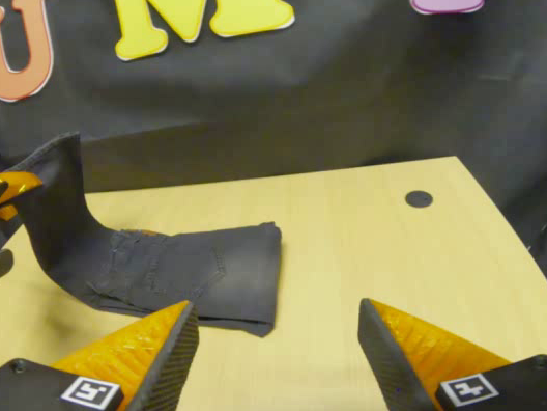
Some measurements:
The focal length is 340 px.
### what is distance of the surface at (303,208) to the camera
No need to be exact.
Roughly 65 cm

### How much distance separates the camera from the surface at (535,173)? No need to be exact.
Roughly 63 cm

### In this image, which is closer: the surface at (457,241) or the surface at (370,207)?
The surface at (457,241)

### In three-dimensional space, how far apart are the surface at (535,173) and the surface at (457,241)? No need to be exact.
Roughly 38 cm

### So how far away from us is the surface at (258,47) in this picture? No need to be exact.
Roughly 54 cm

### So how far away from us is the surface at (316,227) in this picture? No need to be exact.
Roughly 60 cm

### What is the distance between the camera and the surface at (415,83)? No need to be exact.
Roughly 55 cm

